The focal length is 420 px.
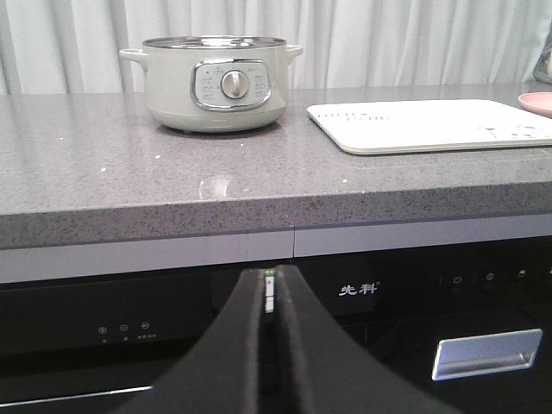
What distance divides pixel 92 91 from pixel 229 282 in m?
0.709

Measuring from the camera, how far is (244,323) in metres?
0.085

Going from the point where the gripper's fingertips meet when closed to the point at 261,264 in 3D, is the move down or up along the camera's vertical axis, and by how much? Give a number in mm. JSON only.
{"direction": "down", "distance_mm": 61}

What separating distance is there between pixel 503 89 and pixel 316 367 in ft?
3.816

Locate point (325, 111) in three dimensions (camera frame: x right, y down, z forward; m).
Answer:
(0.112, -0.146, 0.807)

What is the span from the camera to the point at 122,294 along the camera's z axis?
19.41 inches

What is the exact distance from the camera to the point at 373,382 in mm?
65

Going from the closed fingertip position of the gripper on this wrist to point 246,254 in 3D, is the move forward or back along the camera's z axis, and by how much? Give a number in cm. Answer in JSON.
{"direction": "forward", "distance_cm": 38.0}

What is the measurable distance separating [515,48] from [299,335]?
1.278 meters

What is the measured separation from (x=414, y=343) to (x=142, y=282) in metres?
0.383

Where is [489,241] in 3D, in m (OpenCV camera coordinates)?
(0.286, 0.069, 0.549)

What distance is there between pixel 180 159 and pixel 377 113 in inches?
15.91

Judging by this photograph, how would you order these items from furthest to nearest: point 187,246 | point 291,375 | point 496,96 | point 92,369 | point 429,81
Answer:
point 429,81
point 496,96
point 92,369
point 187,246
point 291,375

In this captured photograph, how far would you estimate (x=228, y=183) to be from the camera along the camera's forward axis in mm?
503

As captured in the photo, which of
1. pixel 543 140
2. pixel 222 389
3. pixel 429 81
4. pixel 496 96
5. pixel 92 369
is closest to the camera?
pixel 222 389

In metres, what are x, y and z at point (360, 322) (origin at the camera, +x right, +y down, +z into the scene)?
(0.125, 0.179, 0.570)

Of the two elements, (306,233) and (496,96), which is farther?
(496,96)

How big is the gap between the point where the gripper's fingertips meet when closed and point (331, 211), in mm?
370

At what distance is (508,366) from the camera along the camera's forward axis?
650 millimetres

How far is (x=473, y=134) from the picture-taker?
2.184 ft

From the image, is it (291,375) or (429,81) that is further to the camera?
(429,81)

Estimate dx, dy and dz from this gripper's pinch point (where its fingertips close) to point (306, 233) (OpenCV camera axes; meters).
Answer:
(0.047, 0.023, 0.380)

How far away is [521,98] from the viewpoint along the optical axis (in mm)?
817

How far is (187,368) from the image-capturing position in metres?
0.070

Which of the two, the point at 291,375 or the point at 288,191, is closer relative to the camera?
the point at 291,375

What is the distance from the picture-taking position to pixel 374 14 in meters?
1.035

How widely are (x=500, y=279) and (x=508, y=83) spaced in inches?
29.82
